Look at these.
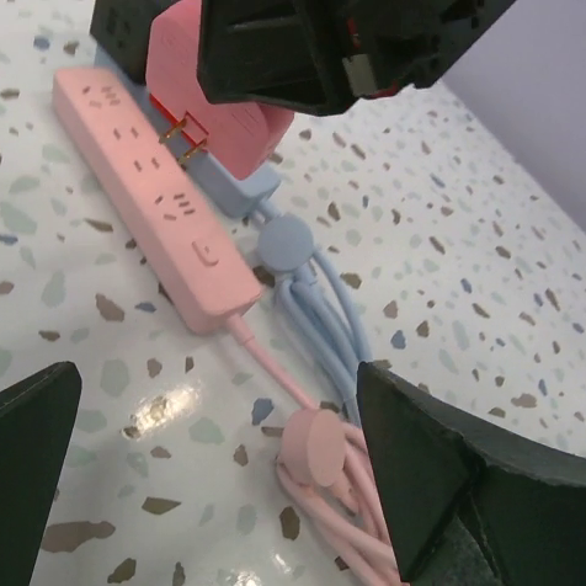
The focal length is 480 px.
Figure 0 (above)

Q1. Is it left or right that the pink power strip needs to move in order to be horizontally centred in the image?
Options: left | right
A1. right

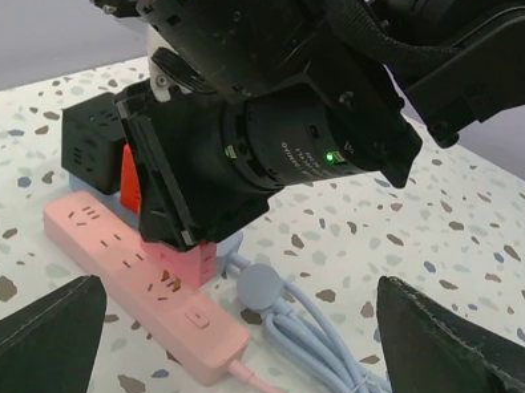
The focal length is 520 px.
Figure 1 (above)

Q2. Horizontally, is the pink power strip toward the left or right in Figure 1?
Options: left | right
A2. left

